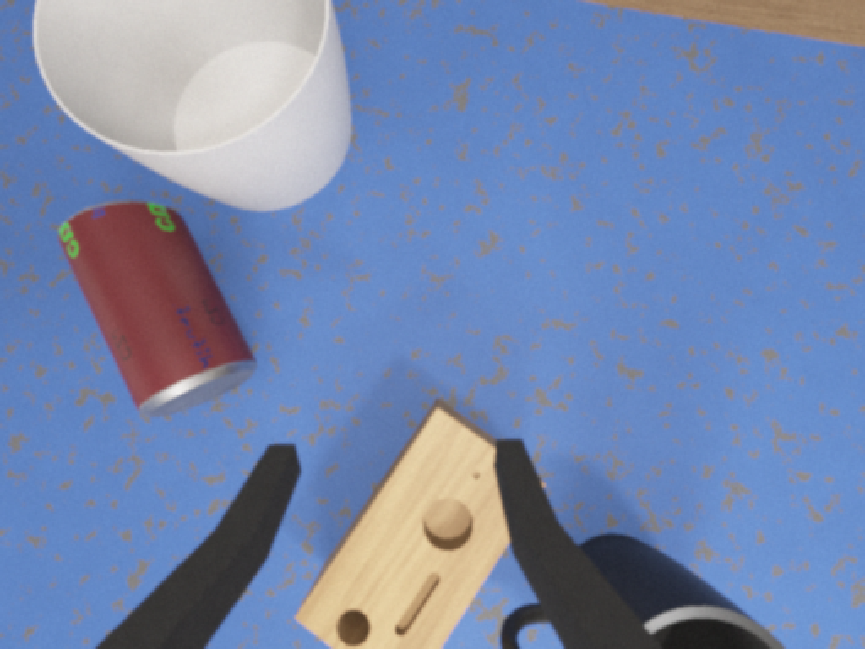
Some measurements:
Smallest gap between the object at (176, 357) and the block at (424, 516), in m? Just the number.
0.109
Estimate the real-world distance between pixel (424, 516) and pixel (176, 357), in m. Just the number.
0.166
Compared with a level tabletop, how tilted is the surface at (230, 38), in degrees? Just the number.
78
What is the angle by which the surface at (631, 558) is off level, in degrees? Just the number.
85
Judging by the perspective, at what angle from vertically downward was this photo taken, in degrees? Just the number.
6
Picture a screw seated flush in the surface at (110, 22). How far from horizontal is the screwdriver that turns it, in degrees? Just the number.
4
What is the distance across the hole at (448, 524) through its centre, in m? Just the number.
0.028
